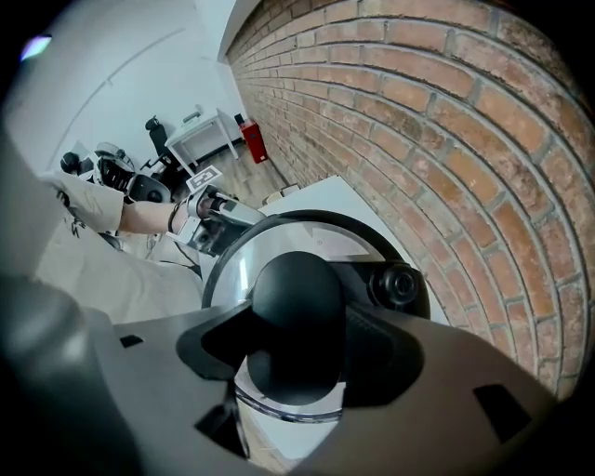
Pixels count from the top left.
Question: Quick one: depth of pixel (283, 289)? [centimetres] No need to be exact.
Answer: The camera is 9 cm from pixel (283, 289).

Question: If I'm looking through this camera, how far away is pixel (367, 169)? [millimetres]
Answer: The depth is 362 mm.

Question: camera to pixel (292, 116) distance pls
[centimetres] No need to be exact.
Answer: That's 60 cm.

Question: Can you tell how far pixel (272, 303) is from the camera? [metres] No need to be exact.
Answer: The depth is 0.09 m.

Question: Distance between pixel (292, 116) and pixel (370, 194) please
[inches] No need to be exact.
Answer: Somewhere around 23 in.

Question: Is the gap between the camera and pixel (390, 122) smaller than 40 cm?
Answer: Yep.

